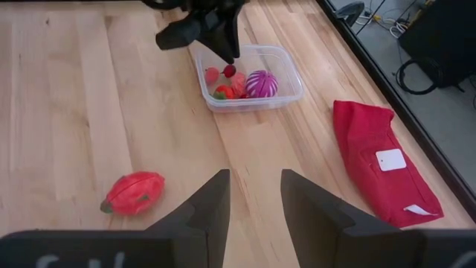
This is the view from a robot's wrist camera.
How big is the sideways gap from the hand to the red cloth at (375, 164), and which way? Answer: 234 millimetres right
In which lateral direction, left or right, does the red oval fruit sit relative to the gripper? Answer: left
How much farther forward along the approach axis is the red cloth than the fingertips? Answer: 279 millimetres
Along the approach axis only, how far from the fingertips to the red oval fruit? Answer: 141 millimetres
Tell me whether the hand should shift up or down, as the wrist camera sees it, to point at the red oval fruit. Answer: down
